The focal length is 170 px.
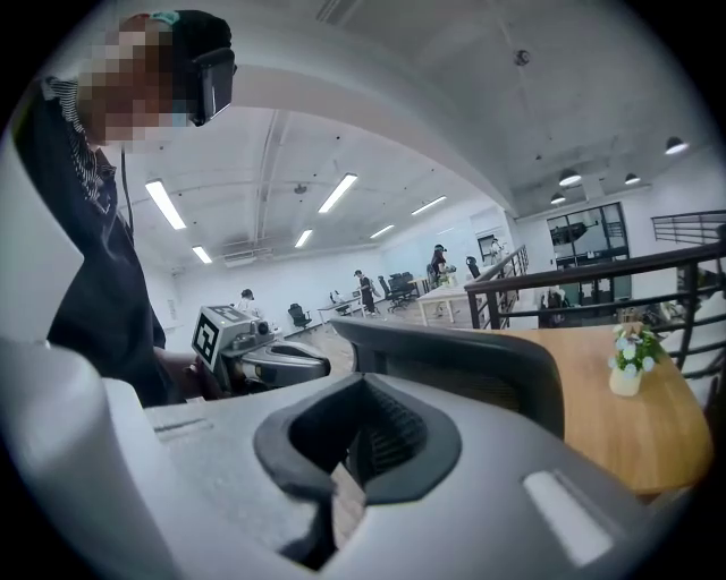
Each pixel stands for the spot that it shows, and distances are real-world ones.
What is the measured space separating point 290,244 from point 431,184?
504.9 cm

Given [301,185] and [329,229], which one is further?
[329,229]

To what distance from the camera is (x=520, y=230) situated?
5043 mm

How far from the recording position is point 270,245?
17.213ft

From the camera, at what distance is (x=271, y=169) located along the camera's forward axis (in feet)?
7.471

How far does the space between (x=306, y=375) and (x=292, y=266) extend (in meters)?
6.181

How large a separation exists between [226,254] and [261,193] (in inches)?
115.06

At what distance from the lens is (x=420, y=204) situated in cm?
546.0

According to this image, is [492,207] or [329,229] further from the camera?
[329,229]

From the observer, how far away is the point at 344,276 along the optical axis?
248.45 inches

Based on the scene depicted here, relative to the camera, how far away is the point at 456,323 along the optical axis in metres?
3.068

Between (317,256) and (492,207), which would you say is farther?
(317,256)

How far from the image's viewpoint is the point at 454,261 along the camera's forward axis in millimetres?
5027

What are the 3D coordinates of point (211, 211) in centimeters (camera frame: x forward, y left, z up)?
(275.4, 326.7, 168.5)

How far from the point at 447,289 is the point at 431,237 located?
10.852 ft

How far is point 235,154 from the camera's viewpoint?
1761mm

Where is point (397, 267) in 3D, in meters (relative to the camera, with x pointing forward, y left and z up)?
(5.905, -1.166, 0.768)
